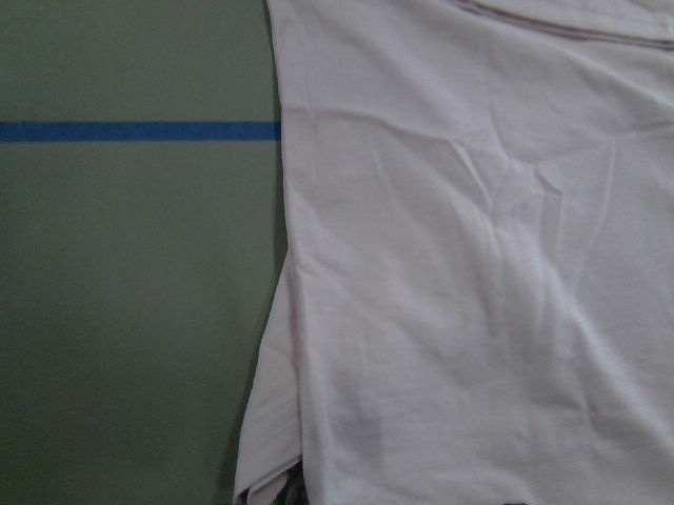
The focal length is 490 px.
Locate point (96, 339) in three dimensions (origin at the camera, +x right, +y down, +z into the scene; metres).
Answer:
(-0.098, 0.034, 0.199)

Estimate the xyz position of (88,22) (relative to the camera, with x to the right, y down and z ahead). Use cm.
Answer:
(-11.8, -11.1, 23.1)

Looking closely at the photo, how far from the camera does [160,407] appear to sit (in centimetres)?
19.6

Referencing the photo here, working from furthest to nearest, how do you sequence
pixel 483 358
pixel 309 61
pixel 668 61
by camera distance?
pixel 668 61, pixel 309 61, pixel 483 358

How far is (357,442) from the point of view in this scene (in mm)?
201

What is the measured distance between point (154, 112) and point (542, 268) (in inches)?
7.67

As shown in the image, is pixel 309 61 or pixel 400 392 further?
pixel 309 61

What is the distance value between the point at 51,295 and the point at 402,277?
0.148 meters

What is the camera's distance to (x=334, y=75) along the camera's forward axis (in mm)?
242

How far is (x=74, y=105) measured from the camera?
221mm

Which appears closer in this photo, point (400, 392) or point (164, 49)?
point (400, 392)

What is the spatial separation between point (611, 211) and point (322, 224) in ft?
0.476

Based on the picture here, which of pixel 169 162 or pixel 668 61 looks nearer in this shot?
pixel 169 162

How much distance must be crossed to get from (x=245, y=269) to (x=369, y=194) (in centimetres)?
6.7

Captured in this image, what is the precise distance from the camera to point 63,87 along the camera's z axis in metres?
0.222

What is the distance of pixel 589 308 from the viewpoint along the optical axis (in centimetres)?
23.0

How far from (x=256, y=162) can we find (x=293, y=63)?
0.055 metres

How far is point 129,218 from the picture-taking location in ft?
0.696

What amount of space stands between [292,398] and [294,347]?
20mm

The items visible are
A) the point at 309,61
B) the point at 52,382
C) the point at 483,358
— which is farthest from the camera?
the point at 309,61

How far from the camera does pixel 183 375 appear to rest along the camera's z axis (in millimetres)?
200

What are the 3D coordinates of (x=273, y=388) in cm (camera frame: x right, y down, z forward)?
(-2.6, 5.5, 20.1)

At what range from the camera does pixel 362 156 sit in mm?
233
